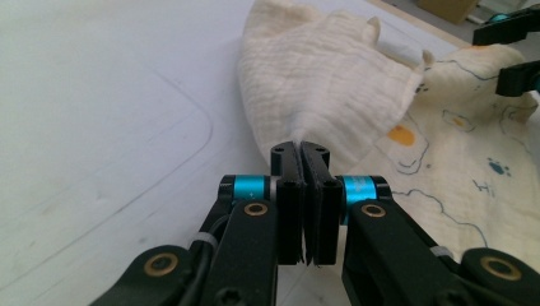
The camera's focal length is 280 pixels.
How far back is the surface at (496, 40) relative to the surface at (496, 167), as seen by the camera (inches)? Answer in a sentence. The depth of the surface at (496, 40) minus the depth of the surface at (496, 167) comes out to 1.8 inches.
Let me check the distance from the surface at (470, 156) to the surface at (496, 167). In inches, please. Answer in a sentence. Between the surface at (470, 156) and the surface at (496, 167), the distance is 0.7 inches.
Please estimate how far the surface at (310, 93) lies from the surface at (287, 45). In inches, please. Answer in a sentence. The segment joining the surface at (310, 93) and the surface at (287, 45) has a length of 2.0 inches.
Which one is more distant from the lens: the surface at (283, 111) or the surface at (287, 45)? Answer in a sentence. Between the surface at (283, 111) and the surface at (287, 45), the more distant from the lens is the surface at (287, 45).
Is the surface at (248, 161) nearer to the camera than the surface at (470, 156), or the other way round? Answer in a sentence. Of the surface at (470, 156) and the surface at (248, 161), nearest the camera position is the surface at (248, 161).
